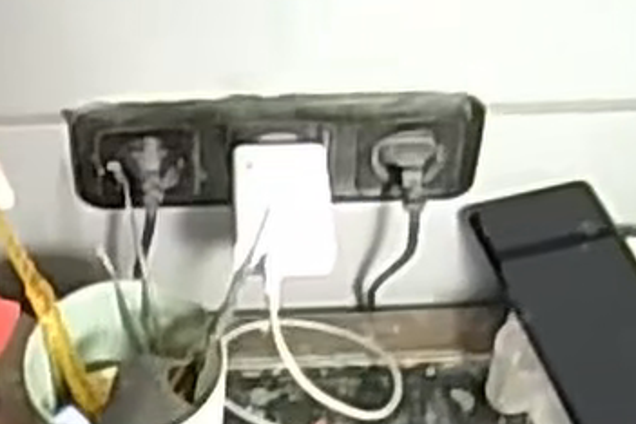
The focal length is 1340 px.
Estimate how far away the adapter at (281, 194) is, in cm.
71.0
